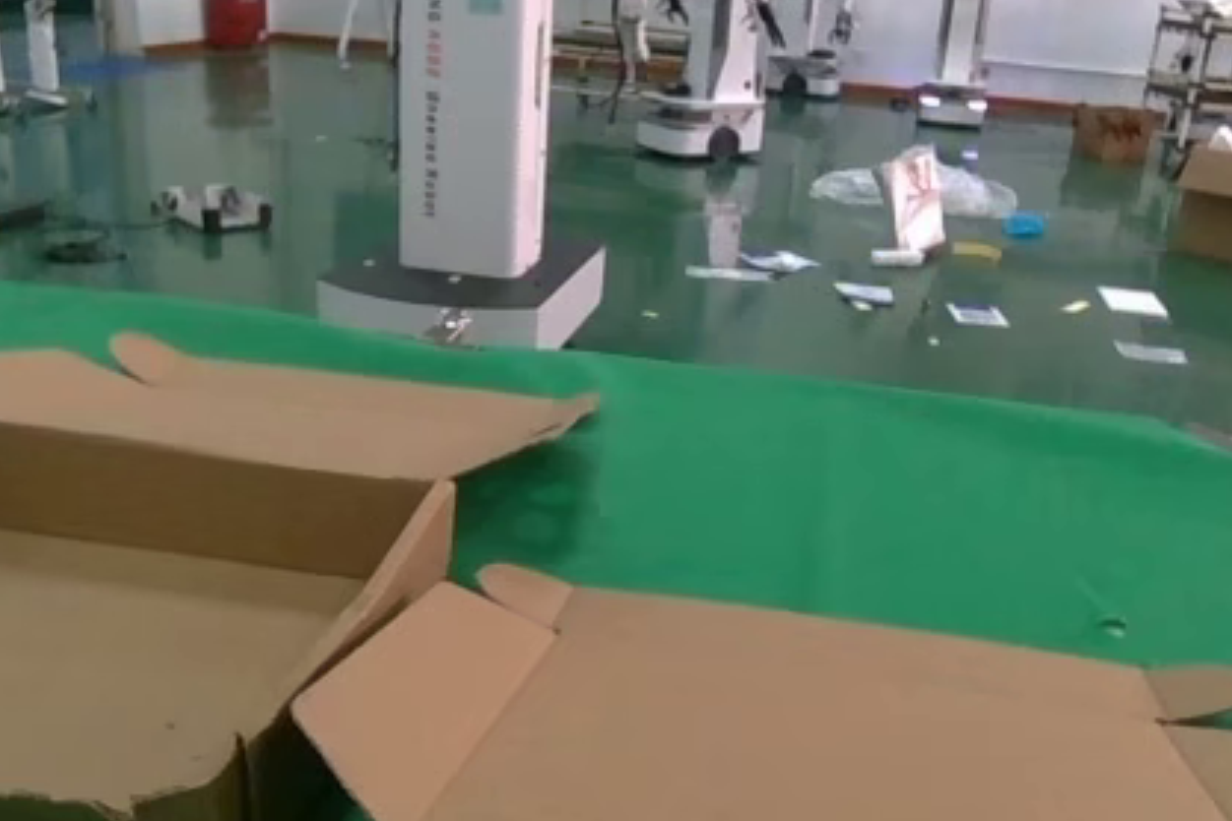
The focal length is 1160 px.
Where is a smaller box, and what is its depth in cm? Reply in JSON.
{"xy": [1109, 131], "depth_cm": 618.6}
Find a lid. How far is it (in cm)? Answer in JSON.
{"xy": [394, 426], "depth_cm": 62.3}
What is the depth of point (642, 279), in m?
3.65
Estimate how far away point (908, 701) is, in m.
0.43
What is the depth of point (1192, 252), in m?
4.49
